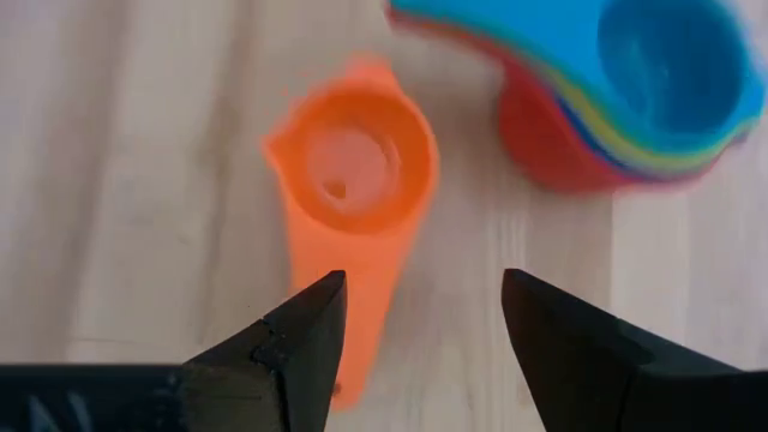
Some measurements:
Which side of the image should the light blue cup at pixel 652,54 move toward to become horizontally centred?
Left.
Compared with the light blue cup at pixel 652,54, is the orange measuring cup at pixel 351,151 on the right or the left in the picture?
Left.
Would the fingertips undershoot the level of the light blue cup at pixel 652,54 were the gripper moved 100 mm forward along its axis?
No.
